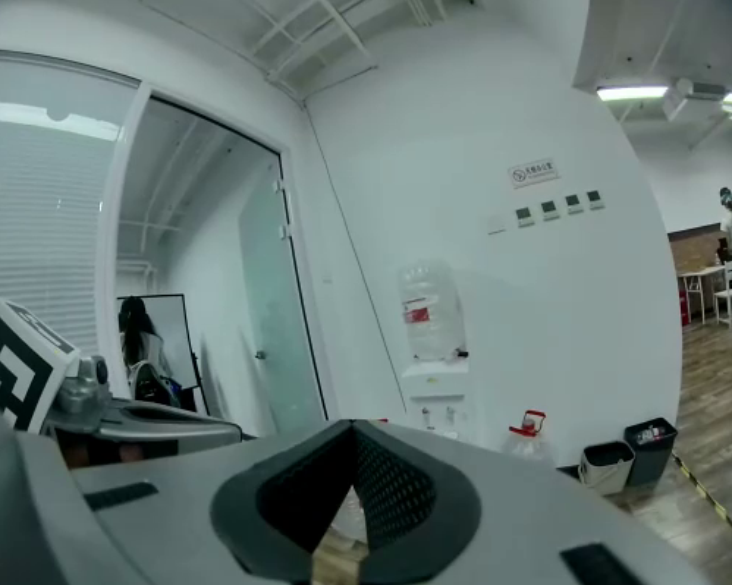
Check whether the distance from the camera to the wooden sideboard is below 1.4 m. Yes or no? not visible
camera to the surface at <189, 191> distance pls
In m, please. about 2.18 m
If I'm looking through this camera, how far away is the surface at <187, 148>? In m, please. about 1.68 m
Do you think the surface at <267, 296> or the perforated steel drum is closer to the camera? no perforated steel drum in this image
